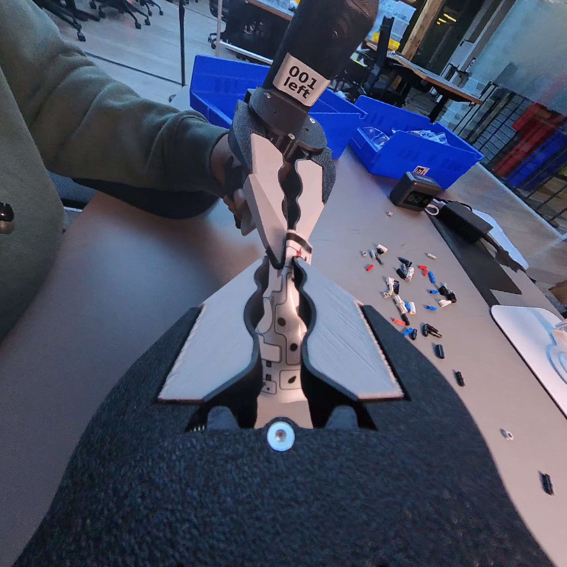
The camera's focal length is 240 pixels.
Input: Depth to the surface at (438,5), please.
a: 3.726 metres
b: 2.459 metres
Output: a
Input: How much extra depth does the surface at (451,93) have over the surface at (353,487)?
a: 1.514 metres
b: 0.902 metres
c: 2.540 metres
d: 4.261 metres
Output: c
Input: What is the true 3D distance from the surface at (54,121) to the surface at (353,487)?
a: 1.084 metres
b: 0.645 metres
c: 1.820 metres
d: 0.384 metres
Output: d
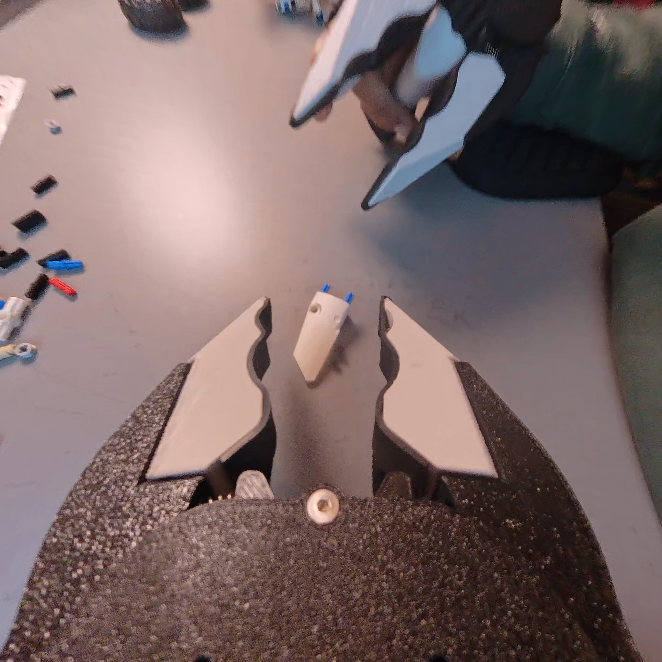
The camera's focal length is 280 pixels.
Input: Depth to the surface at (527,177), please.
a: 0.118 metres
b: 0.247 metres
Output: b
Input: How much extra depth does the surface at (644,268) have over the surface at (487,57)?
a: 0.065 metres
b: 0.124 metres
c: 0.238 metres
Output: a
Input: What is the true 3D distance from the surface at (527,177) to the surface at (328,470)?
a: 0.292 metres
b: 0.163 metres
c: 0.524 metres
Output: a
